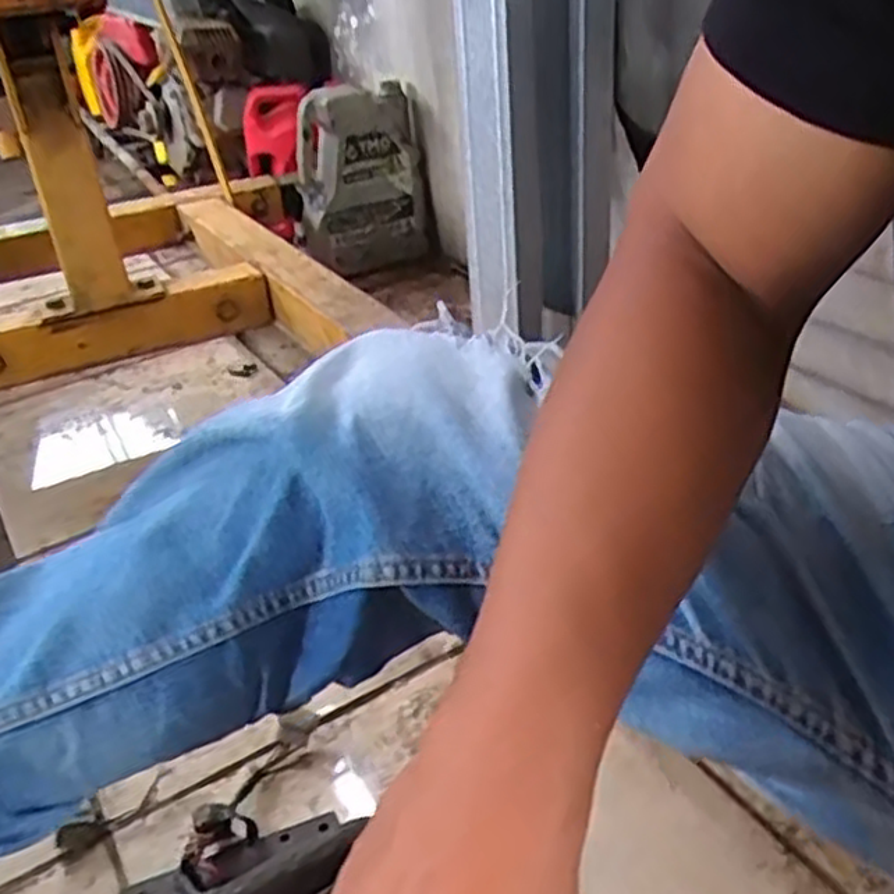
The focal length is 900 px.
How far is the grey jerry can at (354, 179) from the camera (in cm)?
157.9
